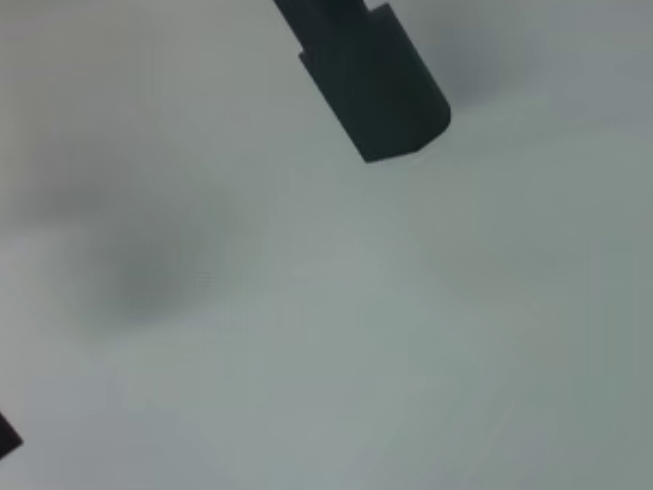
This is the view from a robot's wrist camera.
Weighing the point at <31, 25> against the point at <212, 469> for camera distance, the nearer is the point at <212, 469>.
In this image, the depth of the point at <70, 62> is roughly 237 mm.
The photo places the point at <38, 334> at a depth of 218 mm.
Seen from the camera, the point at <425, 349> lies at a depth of 210 mm.
